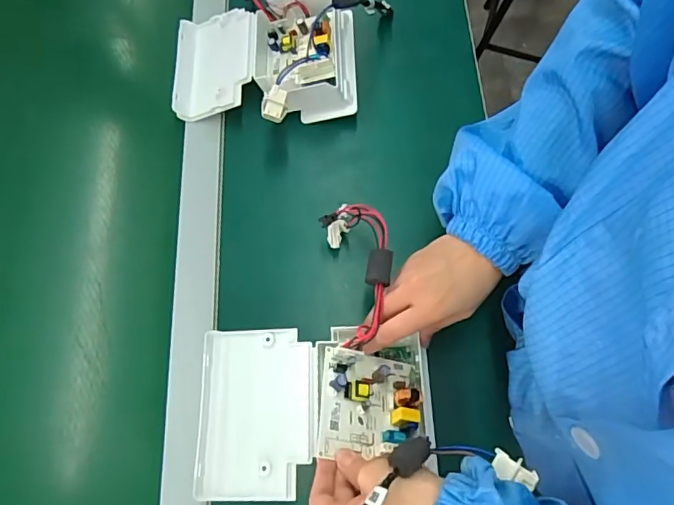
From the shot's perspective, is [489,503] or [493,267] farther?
[493,267]

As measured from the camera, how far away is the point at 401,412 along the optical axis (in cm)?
39.3

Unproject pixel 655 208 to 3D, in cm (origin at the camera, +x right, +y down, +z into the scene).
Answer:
(14.9, -2.1, 23.1)

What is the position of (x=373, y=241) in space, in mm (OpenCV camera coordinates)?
(36, -12, 501)

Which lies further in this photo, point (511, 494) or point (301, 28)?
point (301, 28)

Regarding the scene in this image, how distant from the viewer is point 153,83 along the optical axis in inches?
58.73

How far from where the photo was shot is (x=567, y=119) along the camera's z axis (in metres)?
0.361

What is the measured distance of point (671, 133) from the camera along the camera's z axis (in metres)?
0.239

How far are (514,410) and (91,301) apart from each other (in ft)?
1.343

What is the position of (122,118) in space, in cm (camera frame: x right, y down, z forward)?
(-64.4, -40.2, 145.3)

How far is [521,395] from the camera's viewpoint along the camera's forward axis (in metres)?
0.398

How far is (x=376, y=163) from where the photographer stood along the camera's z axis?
539 mm

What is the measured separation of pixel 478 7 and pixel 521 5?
0.148m

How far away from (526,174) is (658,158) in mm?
118

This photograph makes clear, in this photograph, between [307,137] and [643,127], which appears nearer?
[643,127]

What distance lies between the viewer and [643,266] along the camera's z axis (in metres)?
0.235

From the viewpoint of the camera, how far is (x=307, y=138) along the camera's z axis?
0.541m

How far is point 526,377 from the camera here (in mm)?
388

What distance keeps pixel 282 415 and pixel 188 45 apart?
16.33 inches

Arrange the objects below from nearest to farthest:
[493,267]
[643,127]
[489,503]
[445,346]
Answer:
[643,127] → [489,503] → [493,267] → [445,346]

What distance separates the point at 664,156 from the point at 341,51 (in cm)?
37.8

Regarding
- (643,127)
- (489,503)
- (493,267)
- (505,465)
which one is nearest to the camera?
(643,127)

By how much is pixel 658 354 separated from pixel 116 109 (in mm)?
1533
